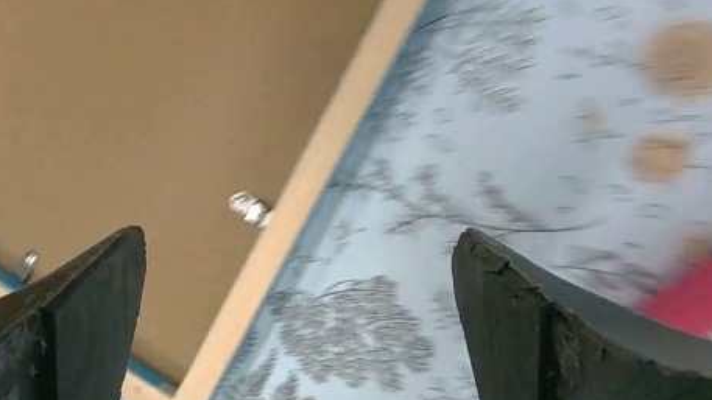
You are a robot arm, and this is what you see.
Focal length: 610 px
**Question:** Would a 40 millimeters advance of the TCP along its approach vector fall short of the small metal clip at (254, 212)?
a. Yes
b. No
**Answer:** a

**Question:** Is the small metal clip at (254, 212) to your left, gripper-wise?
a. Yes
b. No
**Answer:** a

